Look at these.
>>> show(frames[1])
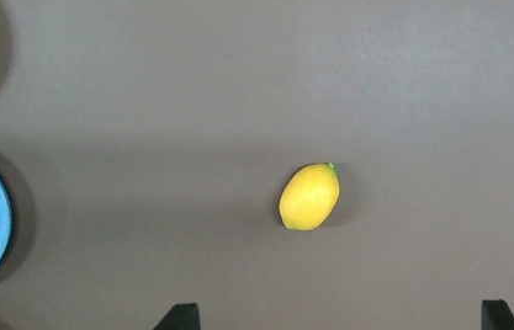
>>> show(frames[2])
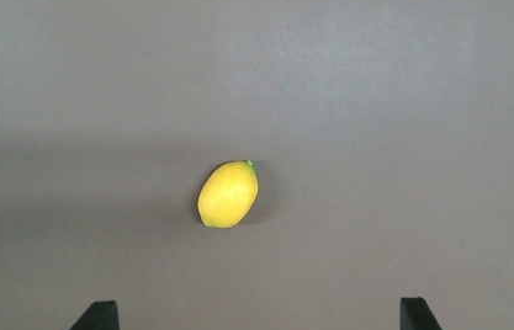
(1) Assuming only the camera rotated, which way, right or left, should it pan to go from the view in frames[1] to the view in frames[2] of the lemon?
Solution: Right.
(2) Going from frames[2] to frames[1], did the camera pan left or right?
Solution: Left.
